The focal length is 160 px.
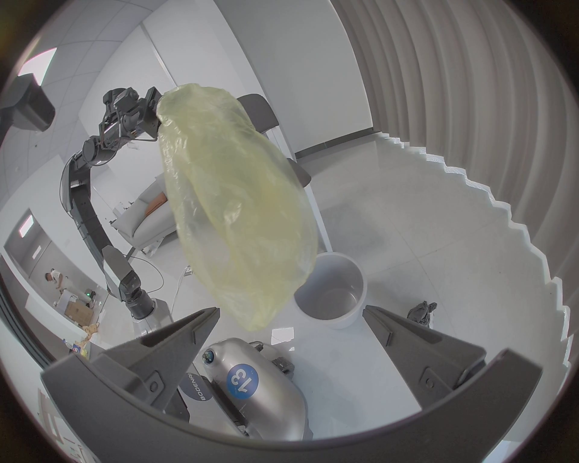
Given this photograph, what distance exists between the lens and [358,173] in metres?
1.21

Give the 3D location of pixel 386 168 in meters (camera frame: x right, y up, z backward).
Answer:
(0.799, 0.521, -1.103)

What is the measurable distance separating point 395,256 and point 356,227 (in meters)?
0.27

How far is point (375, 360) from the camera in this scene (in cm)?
39.9

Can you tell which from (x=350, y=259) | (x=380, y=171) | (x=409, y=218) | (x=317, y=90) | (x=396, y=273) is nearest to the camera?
(x=350, y=259)

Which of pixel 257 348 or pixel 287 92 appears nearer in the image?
pixel 257 348

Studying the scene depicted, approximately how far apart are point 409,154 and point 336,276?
4.578 feet

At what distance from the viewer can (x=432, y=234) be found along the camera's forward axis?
60.2 cm

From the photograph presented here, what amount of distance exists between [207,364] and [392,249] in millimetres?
860

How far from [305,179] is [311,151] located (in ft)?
5.51

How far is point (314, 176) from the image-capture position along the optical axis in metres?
1.44

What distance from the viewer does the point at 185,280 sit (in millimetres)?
1121

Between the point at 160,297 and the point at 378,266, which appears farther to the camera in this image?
the point at 160,297

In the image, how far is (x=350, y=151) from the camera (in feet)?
5.14

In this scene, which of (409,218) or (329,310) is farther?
(409,218)

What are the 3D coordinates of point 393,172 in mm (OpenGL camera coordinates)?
(817, 465, -1036)

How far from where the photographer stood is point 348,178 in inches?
47.75

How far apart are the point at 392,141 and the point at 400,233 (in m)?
1.39

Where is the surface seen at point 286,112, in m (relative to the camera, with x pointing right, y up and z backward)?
(-0.029, 1.416, -1.574)

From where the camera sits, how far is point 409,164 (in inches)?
40.40

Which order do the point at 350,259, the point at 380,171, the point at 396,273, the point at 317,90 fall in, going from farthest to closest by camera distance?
1. the point at 317,90
2. the point at 380,171
3. the point at 396,273
4. the point at 350,259

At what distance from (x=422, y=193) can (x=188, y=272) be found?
184.7 cm

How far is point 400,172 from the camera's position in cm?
100.0
